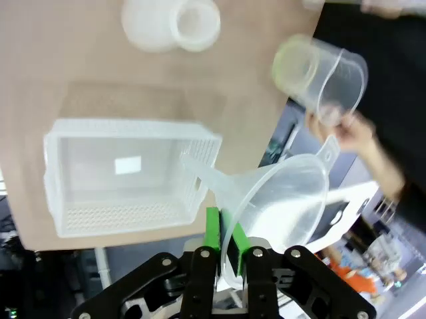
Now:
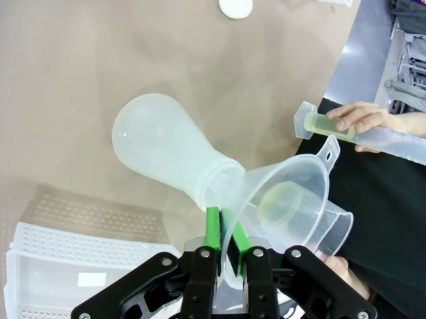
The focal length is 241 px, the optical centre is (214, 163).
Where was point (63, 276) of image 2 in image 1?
[102, 165]
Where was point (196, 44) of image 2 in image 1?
out of view
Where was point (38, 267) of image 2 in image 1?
[79, 159]
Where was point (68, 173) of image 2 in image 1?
[94, 67]
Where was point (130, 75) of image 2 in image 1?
out of view
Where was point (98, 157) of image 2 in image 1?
[116, 48]
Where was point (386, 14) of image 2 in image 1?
out of view
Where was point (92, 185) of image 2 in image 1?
[116, 73]
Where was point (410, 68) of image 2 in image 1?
out of view
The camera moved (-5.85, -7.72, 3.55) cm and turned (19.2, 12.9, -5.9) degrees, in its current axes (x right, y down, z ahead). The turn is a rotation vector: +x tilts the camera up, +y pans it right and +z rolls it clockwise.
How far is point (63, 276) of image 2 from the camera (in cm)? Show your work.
Same point in image 1: (102, 165)
Lens distortion: too large to triangulate
Estimated depth ~ 30.3 cm
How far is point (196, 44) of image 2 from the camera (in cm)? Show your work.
Same point in image 1: out of view, so can't triangulate
Estimated depth ~ 29.8 cm
